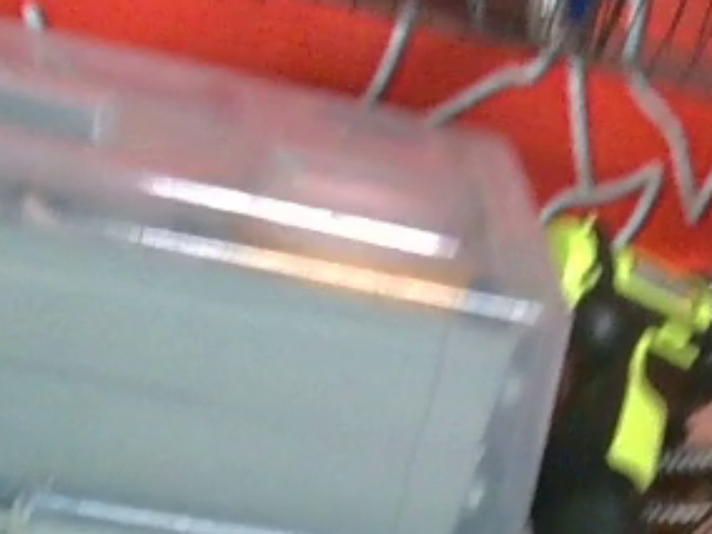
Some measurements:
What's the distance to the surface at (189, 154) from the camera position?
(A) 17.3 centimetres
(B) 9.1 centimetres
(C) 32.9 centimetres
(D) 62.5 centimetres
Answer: (C) 32.9 centimetres
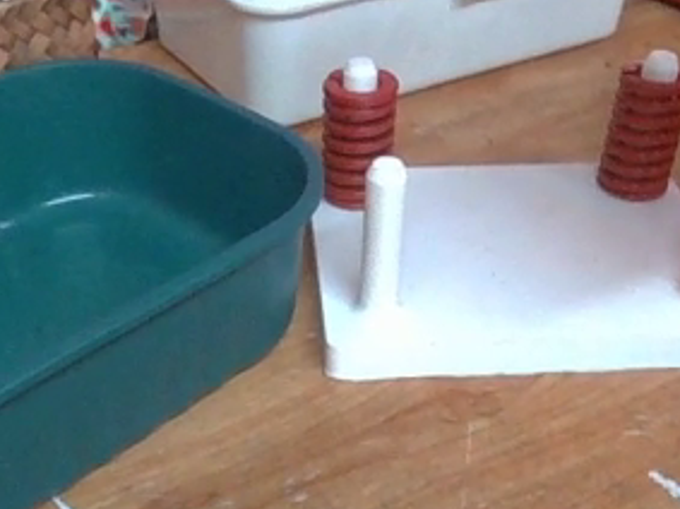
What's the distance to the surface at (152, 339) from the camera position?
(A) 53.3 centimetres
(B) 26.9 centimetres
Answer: (B) 26.9 centimetres
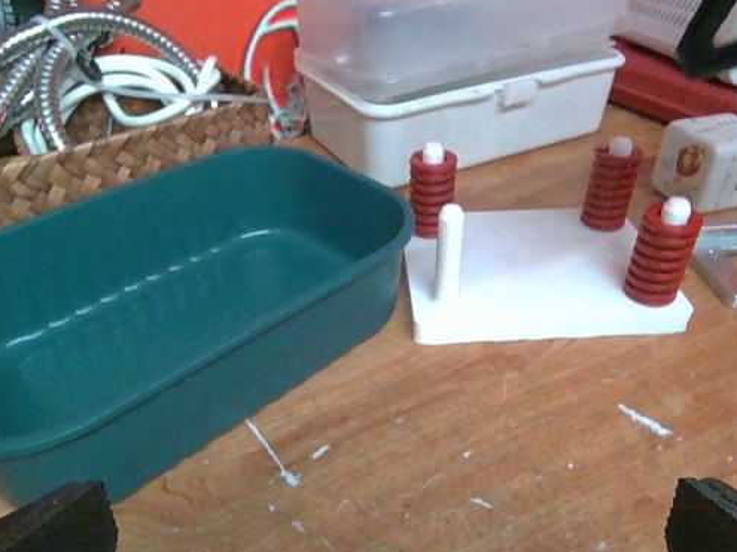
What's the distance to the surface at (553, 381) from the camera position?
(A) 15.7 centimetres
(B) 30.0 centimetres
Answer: (B) 30.0 centimetres
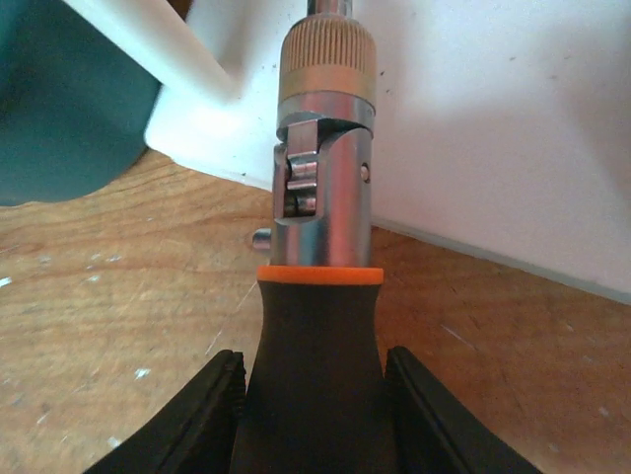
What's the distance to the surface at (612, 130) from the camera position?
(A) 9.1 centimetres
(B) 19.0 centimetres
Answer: (A) 9.1 centimetres
